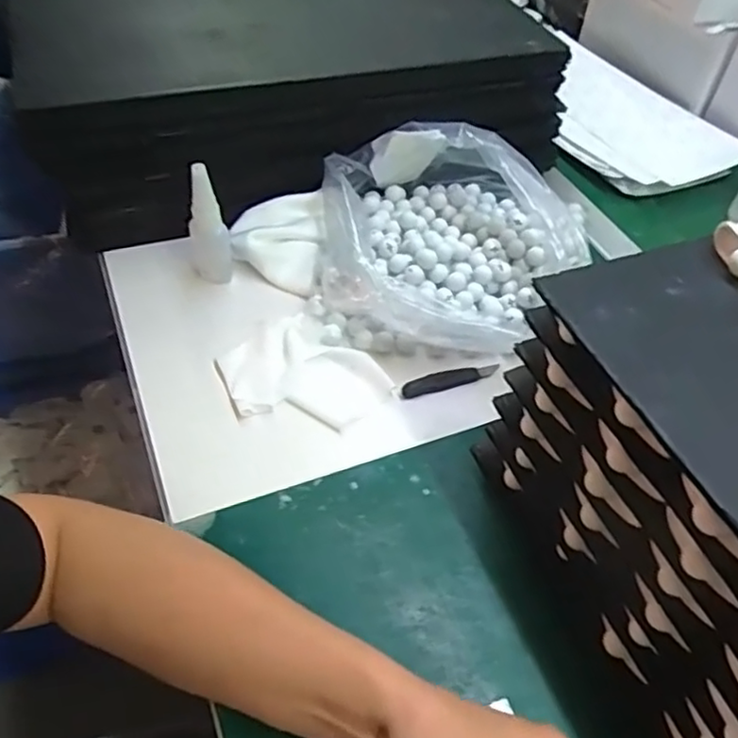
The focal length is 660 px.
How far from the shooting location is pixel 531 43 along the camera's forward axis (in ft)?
1.970

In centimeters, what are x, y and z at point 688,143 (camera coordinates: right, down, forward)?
(34.8, -24.5, 72.3)

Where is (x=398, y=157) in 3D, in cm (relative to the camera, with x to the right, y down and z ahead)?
(2.7, -19.1, 59.8)

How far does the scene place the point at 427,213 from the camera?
61.7 cm

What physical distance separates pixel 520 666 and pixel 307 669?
0.458 ft

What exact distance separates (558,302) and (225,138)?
0.334 m

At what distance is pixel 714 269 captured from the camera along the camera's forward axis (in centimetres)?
37.1

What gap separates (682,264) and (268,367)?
0.943ft

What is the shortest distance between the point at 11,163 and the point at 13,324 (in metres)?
0.414

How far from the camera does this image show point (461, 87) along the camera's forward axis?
1.990 feet

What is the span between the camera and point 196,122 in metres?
0.524

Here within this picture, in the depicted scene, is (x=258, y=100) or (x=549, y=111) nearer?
(x=258, y=100)

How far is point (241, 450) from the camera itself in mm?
631

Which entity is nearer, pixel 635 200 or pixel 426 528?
pixel 426 528

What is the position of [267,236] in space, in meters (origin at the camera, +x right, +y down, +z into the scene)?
(-0.087, -0.114, 0.570)

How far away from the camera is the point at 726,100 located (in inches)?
29.54

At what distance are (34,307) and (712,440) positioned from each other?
92.4 centimetres

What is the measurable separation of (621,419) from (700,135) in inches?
21.95

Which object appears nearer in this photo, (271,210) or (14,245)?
(271,210)

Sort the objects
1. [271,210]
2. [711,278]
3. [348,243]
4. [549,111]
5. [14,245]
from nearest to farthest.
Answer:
[711,278]
[348,243]
[271,210]
[549,111]
[14,245]

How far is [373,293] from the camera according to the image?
19.90 inches

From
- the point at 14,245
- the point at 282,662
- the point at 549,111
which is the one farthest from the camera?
the point at 14,245

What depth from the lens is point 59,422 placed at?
3.496 ft
